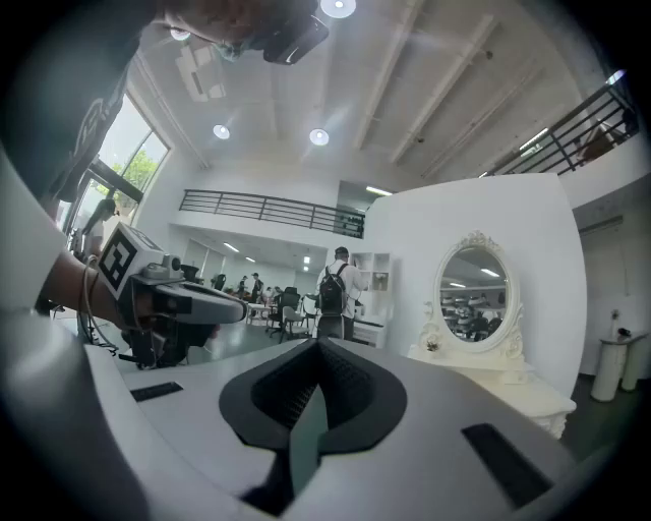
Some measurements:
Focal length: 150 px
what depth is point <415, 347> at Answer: Around 0.8 m.
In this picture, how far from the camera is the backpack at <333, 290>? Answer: Around 1.7 m.
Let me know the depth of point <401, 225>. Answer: Around 2.5 m.
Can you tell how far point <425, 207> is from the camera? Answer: Around 1.9 m.
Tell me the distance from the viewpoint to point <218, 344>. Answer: Around 2.0 m.
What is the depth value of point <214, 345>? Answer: Around 1.9 m.
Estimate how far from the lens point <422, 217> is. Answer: Around 2.0 m.
